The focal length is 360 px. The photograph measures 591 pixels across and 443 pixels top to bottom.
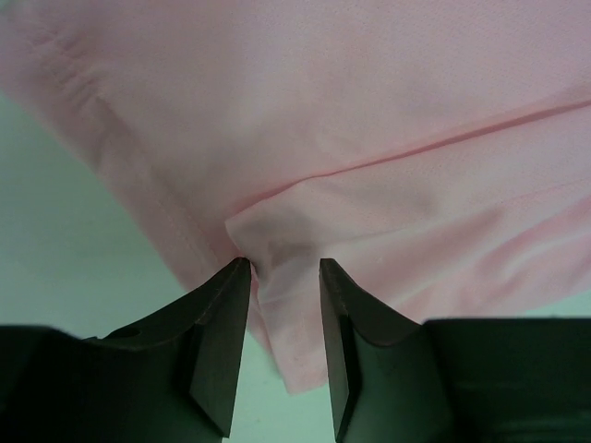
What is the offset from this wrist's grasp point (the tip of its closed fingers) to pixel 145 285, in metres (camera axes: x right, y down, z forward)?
(-0.065, 0.012, 0.016)

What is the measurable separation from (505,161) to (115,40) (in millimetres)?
147

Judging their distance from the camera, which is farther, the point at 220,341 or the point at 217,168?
the point at 217,168

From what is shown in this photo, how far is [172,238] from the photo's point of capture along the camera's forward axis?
0.497 ft

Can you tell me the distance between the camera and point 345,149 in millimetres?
140

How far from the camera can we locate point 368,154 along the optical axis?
14.2cm

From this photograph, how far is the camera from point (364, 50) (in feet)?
0.410

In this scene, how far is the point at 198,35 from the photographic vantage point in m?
0.117

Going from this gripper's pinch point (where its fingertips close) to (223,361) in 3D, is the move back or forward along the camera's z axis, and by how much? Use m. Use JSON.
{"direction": "back", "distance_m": 0.052}

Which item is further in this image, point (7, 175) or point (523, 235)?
point (523, 235)

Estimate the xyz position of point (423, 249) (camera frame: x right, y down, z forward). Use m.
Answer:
(0.056, 0.011, 0.164)

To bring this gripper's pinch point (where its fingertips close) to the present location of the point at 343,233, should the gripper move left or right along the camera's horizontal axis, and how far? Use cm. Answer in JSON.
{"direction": "right", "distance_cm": 2.4}

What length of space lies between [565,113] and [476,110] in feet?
0.113

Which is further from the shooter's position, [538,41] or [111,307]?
[111,307]

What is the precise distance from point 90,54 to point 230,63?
1.76 inches

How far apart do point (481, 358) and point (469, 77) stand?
0.130 metres

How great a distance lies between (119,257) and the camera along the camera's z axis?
0.156 meters

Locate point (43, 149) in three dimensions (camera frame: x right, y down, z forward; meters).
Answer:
(-0.092, -0.027, 0.129)

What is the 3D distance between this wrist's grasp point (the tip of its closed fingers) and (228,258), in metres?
0.027

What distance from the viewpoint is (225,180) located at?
142 mm

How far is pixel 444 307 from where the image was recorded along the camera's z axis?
0.609ft

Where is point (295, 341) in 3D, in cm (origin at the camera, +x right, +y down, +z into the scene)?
(-0.2, 6.1, 18.7)

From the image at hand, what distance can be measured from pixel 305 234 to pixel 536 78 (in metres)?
0.107

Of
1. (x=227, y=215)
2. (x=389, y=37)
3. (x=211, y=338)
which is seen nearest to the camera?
(x=211, y=338)

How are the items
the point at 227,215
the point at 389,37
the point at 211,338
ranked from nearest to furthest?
the point at 211,338 < the point at 389,37 < the point at 227,215

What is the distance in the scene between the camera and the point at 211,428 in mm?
87
